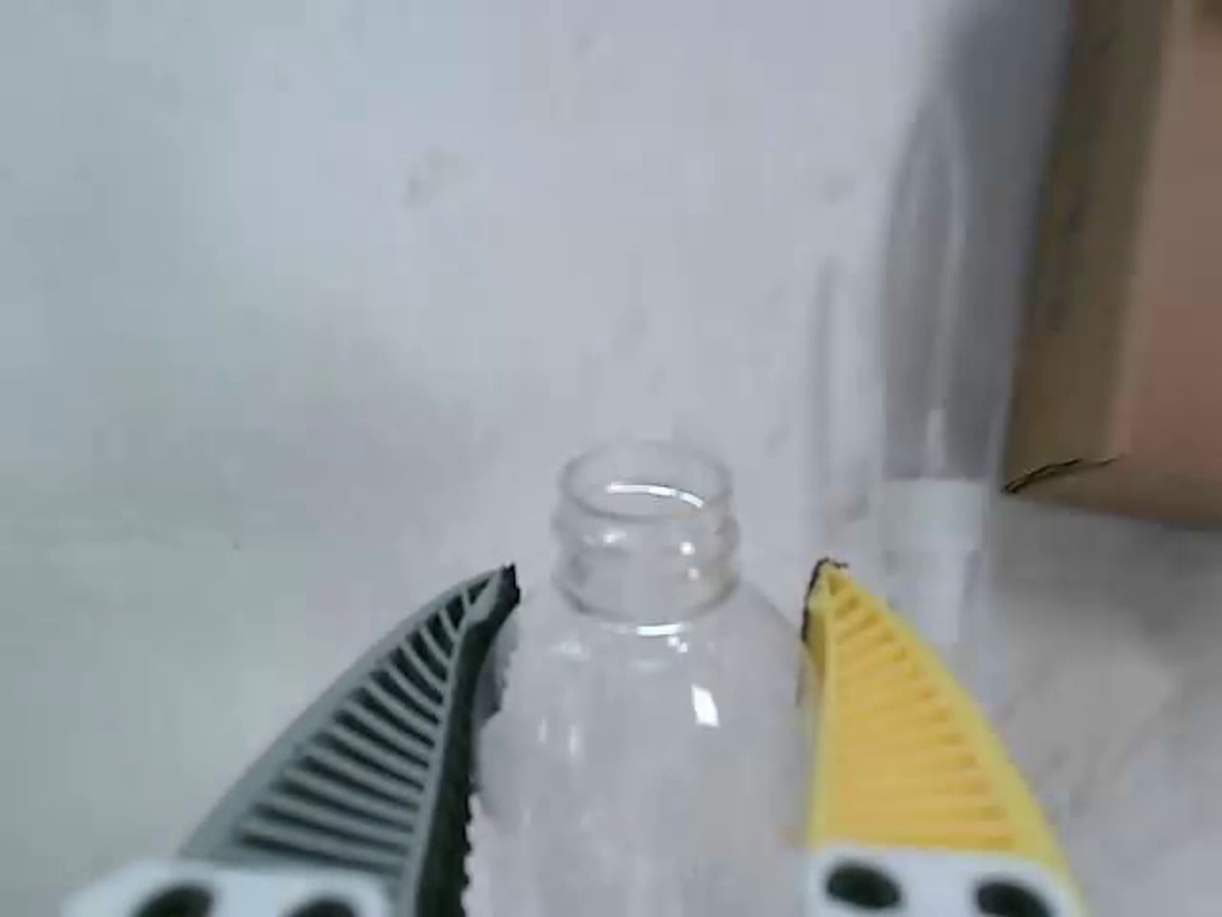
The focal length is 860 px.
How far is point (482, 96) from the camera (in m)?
0.213
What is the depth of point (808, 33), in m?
0.210
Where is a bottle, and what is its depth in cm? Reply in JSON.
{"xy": [646, 746], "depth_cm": 10.0}
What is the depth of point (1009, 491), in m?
0.199
